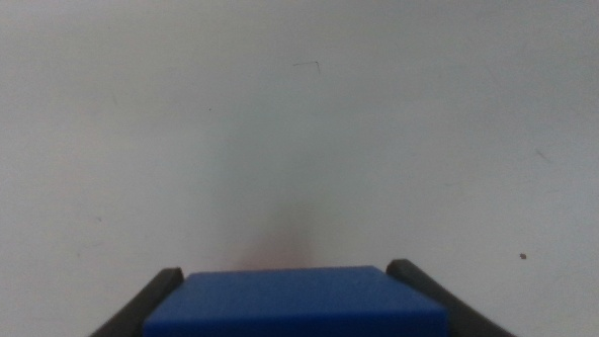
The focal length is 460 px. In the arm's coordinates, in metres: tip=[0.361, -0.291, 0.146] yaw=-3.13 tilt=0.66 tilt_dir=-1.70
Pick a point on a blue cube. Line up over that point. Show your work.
Blue cube: pixel (295, 314)
Where the gripper would land: (294, 294)
Error right in the image ≈ -0.003 m
Error up in the image ≈ -0.005 m
Image right, in the arm's axes = (cos(yaw), sin(yaw)) = (cos(-3.13), sin(-3.13)) = (-1.000, -0.012)
Image up, in the arm's axes = (-sin(yaw), cos(yaw)) = (0.012, -1.000)
Move = error right × image right + error up × image up = -0.003 × (-1.000, -0.012) + (-0.005) × (0.012, -1.000) = (0.003, 0.005) m
Target = tip + move = (0.361, -0.291) + (0.003, 0.005) = (0.364, -0.286) m
Length of the move = √(0.003² + 0.005²) = 0.006 m
Lined up already (within 0.02 m)? 0.006 < 0.02, so yes
